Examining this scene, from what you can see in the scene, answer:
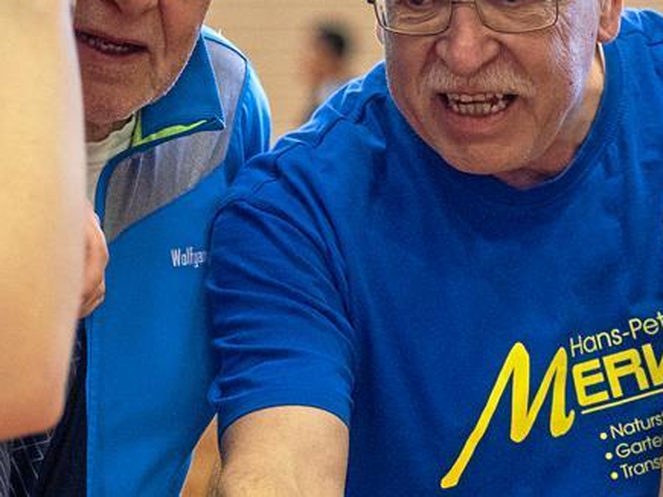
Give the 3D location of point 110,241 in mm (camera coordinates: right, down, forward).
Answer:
(-271, -8, 2354)

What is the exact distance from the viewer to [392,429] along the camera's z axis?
2328mm

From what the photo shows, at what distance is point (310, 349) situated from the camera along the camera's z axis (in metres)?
2.22

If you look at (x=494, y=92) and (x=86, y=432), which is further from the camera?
(x=494, y=92)

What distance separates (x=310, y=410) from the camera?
2.17m

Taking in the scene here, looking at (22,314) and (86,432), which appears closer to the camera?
(22,314)

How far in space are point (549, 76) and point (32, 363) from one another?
46.4 inches

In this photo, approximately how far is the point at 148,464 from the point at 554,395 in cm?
50

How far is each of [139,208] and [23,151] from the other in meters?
1.06

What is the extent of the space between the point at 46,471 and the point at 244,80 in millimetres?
893

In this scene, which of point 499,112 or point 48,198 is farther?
point 499,112

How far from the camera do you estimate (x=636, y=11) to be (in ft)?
8.78

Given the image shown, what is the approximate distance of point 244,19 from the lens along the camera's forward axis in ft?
32.6

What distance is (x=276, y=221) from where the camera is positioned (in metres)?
2.33

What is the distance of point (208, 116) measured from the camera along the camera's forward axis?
2398 millimetres

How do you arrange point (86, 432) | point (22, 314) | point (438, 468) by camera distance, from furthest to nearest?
point (438, 468), point (86, 432), point (22, 314)

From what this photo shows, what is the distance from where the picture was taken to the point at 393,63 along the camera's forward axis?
237cm

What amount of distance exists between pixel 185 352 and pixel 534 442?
446 mm

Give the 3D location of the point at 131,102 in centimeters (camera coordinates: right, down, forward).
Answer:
(-24, -17, 227)

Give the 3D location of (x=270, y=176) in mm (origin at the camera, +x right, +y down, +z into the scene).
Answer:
(-76, -92, 2397)

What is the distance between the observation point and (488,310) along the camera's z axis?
7.70ft

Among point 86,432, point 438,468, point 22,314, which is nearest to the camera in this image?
point 22,314

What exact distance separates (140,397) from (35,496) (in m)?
0.55
